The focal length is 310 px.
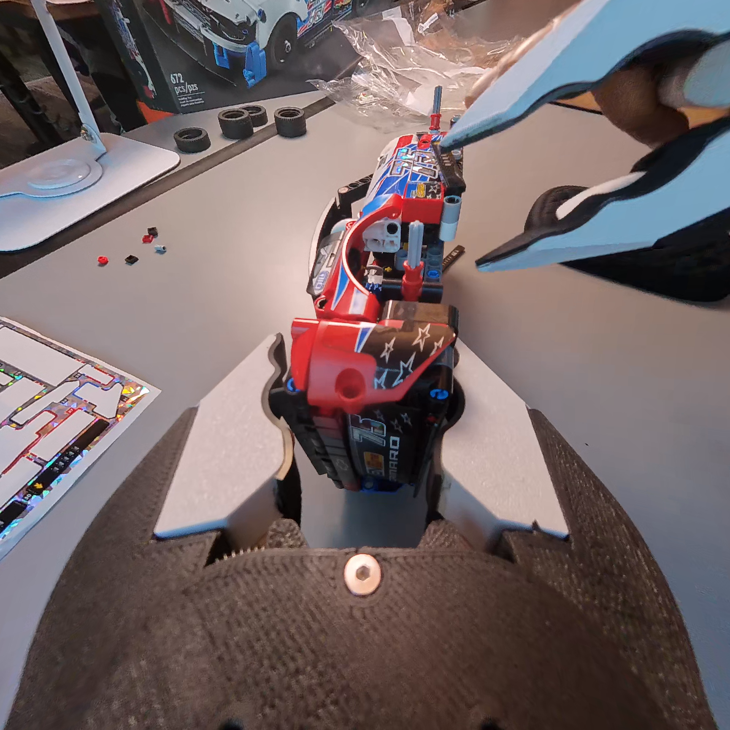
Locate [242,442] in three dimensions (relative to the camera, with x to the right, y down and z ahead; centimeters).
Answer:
(-3.1, 2.0, 7.9)

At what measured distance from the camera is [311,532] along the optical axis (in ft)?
0.556

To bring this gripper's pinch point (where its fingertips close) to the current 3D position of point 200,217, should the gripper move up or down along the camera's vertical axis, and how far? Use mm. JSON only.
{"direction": "up", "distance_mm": 144}

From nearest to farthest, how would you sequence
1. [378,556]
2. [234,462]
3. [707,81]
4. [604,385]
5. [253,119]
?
[378,556] → [234,462] → [707,81] → [604,385] → [253,119]

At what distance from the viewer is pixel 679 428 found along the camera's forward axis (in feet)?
0.677

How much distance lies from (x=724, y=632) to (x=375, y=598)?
22.1 centimetres

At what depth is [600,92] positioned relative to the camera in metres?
0.140

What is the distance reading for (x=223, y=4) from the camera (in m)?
0.414

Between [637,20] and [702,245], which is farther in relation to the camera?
[702,245]

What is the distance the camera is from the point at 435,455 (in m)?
0.076

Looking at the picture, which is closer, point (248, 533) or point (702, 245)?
point (248, 533)

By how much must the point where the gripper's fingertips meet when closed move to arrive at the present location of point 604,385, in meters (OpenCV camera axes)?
(0.175, 0.030, 0.071)

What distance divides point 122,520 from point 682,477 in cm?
27.7

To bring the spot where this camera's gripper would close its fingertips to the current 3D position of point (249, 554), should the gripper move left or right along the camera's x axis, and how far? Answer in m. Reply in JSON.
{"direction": "left", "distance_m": 0.020}

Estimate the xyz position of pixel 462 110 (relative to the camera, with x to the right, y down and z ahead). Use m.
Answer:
(0.146, -0.378, 0.455)

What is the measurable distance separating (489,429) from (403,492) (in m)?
0.114

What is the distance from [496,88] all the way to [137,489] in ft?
0.525

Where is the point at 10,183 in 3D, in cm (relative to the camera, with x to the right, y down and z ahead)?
(-39.9, -20.4, 34.4)

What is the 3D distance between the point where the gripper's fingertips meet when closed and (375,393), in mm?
74

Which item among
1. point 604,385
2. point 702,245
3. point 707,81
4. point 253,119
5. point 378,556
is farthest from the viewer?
point 253,119

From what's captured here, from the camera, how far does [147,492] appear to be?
66 mm

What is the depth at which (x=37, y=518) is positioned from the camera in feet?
0.556

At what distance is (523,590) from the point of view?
48 mm

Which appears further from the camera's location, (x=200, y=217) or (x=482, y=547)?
(x=200, y=217)

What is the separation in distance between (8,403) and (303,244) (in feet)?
0.822

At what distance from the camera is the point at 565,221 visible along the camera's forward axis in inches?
4.89

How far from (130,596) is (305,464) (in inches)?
5.56
